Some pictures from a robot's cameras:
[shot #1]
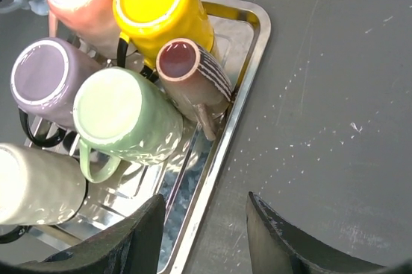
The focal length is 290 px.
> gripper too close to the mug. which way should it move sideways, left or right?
right
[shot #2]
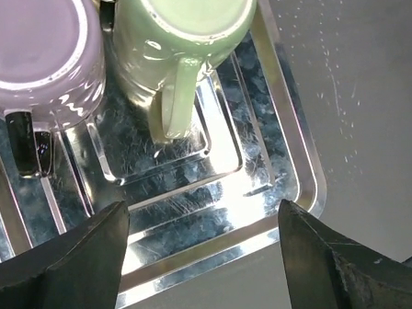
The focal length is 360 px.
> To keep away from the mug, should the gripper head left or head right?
right
